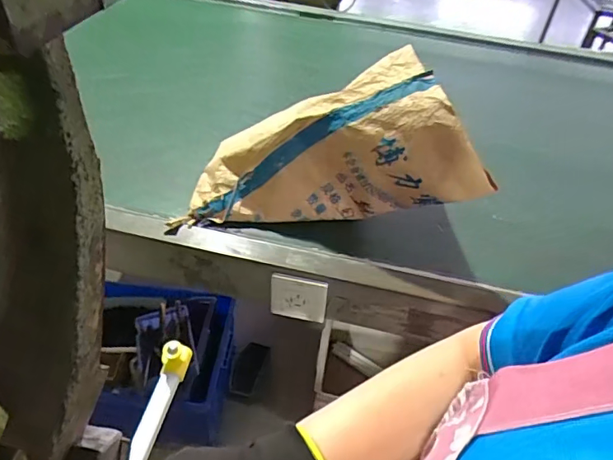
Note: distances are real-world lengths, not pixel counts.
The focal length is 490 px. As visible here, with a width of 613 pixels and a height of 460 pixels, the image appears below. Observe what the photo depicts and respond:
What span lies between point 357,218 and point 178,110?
54.1 centimetres

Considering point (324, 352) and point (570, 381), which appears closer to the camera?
point (570, 381)

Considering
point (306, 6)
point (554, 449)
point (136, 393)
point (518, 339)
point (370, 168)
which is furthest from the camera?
point (306, 6)

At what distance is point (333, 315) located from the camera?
799 millimetres

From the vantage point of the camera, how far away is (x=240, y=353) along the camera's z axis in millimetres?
1683

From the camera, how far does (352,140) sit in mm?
756

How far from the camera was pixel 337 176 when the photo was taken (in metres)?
0.810

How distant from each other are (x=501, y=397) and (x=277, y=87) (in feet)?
4.304

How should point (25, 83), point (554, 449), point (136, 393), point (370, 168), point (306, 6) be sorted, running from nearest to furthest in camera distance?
1. point (25, 83)
2. point (554, 449)
3. point (370, 168)
4. point (136, 393)
5. point (306, 6)

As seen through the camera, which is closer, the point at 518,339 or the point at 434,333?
the point at 518,339

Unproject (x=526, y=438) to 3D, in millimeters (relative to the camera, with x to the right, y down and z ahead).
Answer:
(96, 91, 211)

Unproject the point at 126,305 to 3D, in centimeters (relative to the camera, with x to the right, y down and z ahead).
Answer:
(-54.2, 22.7, 148.9)

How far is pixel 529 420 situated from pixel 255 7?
156.4 cm

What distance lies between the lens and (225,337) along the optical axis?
1435 mm

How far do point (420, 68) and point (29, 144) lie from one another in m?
0.712

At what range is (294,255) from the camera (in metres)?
0.772

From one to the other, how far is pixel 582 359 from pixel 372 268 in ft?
1.778

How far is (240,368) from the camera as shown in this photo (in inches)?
67.17

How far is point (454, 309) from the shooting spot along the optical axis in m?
0.726

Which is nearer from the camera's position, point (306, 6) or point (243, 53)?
point (243, 53)

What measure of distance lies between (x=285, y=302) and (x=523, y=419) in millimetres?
582

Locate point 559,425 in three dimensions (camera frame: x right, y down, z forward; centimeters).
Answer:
(10.8, 8.3, 20.7)

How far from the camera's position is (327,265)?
2.505 feet
